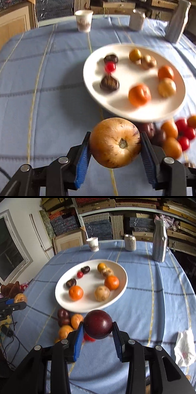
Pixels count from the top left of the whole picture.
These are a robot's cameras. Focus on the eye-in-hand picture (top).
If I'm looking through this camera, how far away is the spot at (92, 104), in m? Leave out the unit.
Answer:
0.29
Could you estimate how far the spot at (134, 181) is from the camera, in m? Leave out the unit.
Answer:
0.19
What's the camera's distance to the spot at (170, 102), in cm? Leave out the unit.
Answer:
27
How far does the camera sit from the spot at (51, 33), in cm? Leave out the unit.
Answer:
50
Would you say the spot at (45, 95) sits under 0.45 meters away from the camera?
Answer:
yes
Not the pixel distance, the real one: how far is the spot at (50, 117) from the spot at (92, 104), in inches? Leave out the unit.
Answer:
4
